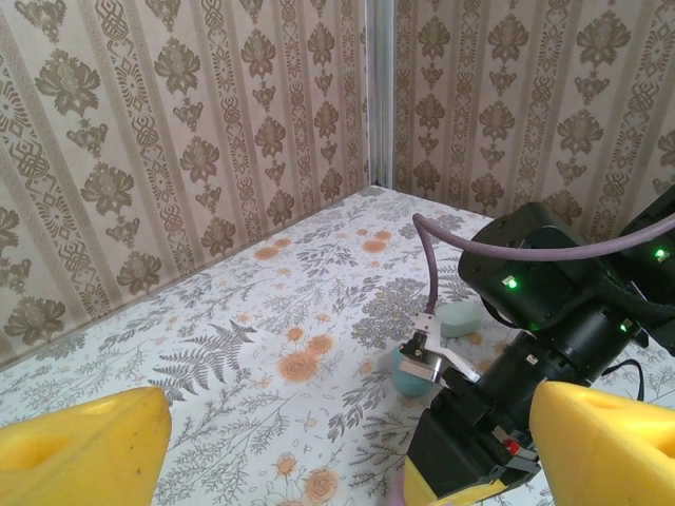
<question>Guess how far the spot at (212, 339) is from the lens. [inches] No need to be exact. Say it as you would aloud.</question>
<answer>Twenty inches</answer>
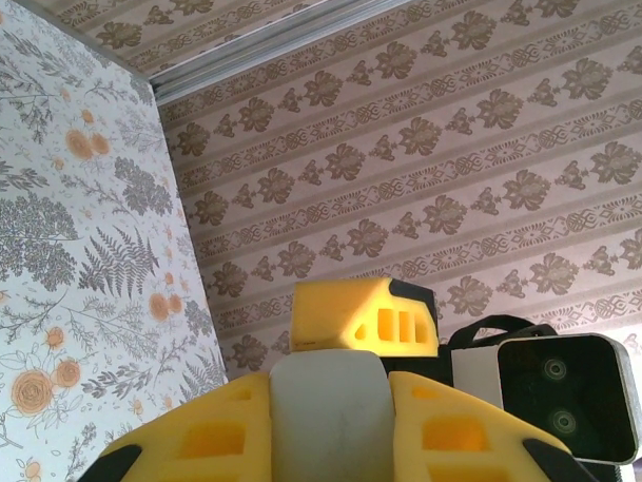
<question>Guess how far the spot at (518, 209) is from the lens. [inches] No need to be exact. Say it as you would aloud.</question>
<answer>Twenty-six inches</answer>
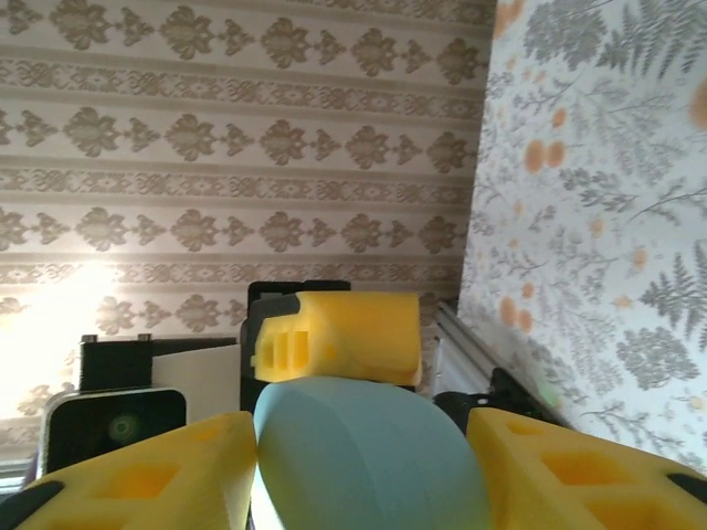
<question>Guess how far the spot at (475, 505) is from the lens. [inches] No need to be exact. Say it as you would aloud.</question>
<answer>Three inches</answer>
